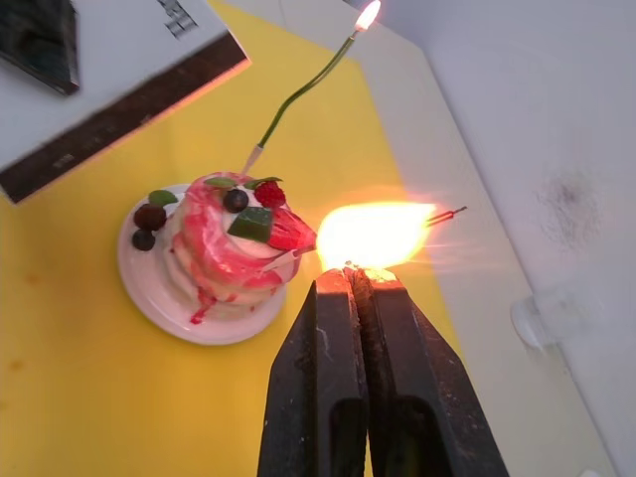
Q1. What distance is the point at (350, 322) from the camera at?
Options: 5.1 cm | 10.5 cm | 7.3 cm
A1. 7.3 cm

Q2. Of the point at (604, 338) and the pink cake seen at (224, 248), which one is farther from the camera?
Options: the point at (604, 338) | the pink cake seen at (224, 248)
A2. the point at (604, 338)

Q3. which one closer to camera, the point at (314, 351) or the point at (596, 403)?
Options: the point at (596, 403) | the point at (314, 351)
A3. the point at (314, 351)

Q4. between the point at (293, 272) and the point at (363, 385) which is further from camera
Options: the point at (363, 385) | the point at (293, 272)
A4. the point at (293, 272)

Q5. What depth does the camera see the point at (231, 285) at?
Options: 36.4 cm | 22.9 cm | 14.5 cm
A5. 22.9 cm

